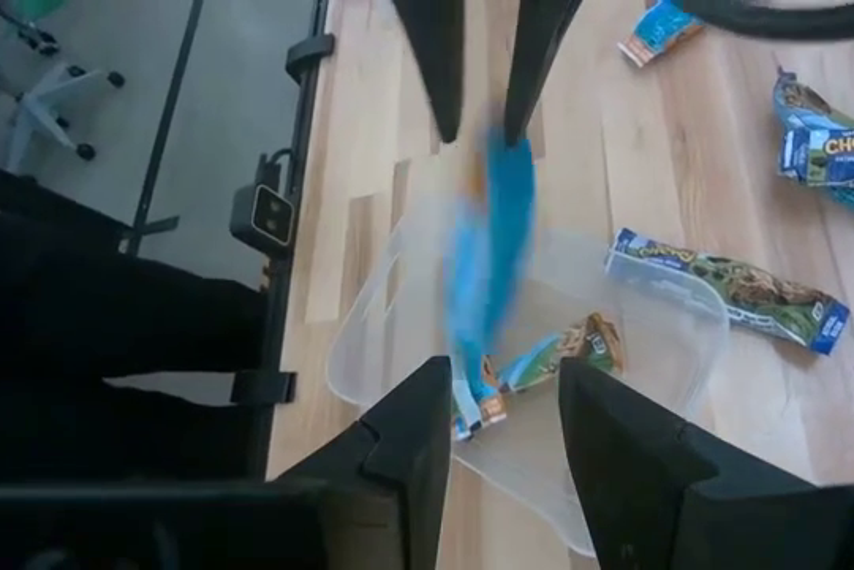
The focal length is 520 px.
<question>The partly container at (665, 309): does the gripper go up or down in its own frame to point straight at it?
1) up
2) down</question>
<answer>2</answer>
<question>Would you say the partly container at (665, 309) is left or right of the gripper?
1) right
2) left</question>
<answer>1</answer>
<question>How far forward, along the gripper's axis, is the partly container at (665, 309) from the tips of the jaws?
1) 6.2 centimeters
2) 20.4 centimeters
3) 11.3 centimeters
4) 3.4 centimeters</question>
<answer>2</answer>
